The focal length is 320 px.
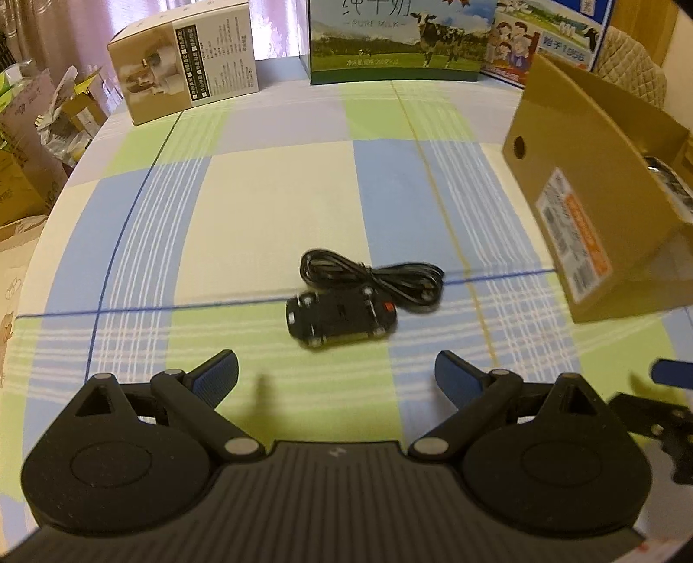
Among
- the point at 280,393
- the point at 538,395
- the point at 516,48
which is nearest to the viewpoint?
the point at 538,395

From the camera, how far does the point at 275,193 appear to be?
27.2cm

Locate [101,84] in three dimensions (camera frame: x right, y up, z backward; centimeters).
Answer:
(-67.9, 55.0, -61.4)

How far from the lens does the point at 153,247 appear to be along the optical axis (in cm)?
24.0

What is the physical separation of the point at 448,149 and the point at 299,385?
0.28 metres

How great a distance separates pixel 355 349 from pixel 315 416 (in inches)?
1.94

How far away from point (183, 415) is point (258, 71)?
0.51 m

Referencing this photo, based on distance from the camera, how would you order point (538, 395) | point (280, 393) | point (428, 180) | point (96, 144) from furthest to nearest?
point (96, 144)
point (428, 180)
point (280, 393)
point (538, 395)

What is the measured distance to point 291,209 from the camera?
10.30 inches

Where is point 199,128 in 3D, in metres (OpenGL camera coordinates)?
(-0.166, 0.178, -0.334)

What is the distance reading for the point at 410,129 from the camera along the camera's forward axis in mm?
330

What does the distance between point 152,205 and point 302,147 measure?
6.25 inches

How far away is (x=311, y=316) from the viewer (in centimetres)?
19.2

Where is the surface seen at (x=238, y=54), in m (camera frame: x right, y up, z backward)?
(-0.125, 0.279, -0.322)

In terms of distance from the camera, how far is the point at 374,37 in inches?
13.38

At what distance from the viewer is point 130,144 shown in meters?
0.32

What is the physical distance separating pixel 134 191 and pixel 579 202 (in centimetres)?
40.5

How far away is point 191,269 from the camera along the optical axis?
23.0 cm

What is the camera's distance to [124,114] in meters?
0.37

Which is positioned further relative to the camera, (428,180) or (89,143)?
(89,143)

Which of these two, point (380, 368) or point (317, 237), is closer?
point (380, 368)

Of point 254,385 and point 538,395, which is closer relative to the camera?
point 538,395

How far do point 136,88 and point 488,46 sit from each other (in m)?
0.54
